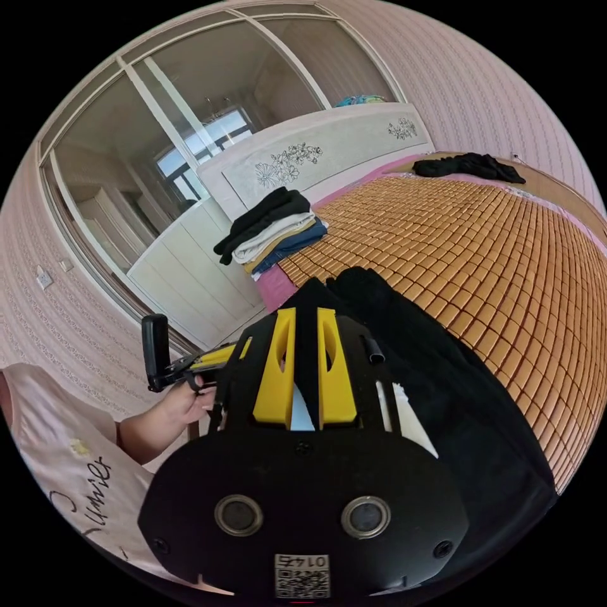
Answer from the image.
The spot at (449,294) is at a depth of 23.5 cm.
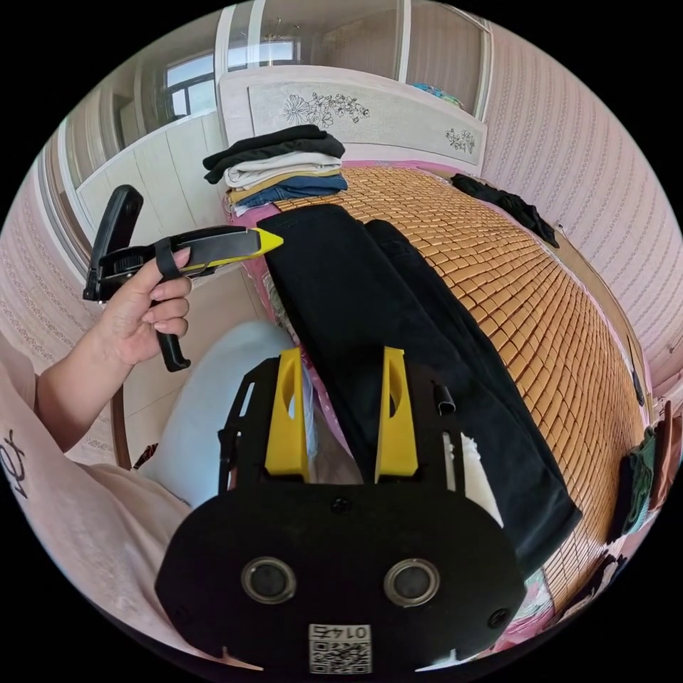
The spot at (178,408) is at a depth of 21.6 cm.
